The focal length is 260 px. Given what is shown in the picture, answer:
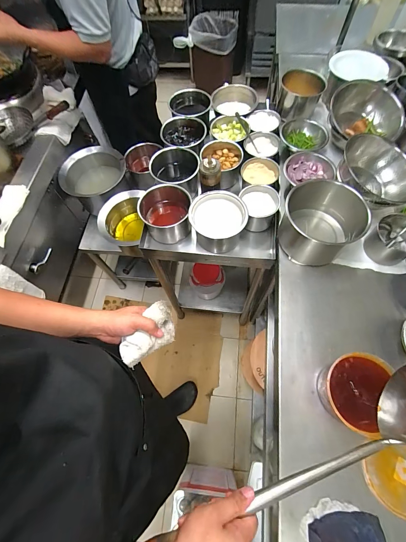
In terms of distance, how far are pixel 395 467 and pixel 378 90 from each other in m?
0.934

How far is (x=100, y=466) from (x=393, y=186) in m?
0.866

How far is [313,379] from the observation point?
0.556m

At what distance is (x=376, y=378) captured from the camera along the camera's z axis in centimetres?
48.6

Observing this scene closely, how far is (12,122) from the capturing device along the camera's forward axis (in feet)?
3.368

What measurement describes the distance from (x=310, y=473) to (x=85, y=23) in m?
1.235

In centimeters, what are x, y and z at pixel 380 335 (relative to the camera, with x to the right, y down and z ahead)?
(41.0, 14.8, 59.2)

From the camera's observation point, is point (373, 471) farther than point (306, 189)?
No

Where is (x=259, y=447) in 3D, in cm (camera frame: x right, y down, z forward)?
(20.4, 64.2, 93.1)

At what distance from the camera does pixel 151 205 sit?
0.778m

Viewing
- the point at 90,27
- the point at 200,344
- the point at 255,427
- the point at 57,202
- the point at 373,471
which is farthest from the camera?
the point at 200,344

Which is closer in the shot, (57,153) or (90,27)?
(90,27)

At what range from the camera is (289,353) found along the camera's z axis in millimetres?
598

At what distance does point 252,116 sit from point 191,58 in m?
1.622

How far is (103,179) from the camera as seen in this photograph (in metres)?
1.186

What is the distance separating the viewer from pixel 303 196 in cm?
66.6

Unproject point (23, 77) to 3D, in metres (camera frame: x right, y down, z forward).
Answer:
(-0.716, -0.774, 1.023)

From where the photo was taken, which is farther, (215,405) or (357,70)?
(215,405)

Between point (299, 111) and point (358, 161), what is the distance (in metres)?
0.325

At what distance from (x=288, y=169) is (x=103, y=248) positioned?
0.773m

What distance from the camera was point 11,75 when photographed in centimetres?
102.0

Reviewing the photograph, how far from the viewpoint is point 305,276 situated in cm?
66.3

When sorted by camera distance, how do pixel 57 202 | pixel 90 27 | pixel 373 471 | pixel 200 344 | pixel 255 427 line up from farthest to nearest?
pixel 200 344 → pixel 57 202 → pixel 255 427 → pixel 90 27 → pixel 373 471
